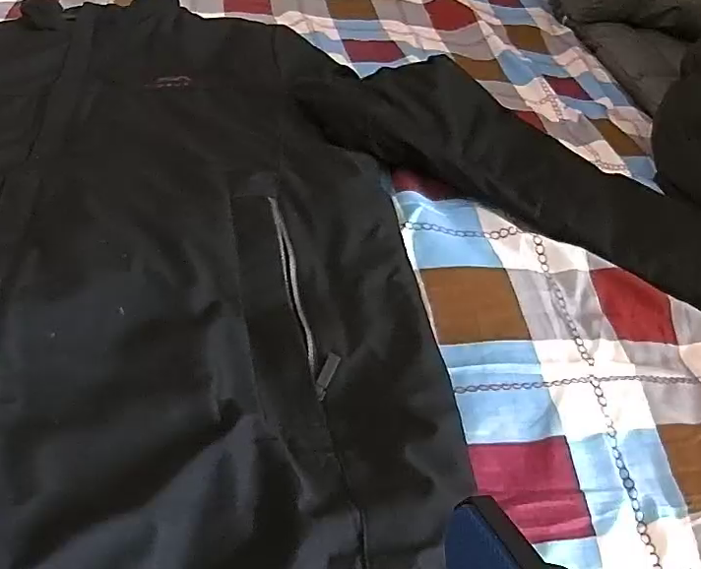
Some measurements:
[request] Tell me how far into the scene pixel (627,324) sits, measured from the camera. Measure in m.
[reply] 0.452 m.
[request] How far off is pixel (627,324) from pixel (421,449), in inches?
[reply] 9.9 in.
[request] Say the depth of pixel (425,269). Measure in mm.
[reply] 442 mm.
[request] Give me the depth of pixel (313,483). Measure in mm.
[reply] 265 mm.
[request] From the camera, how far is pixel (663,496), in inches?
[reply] 13.1 in.
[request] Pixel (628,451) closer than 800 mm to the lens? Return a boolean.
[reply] True
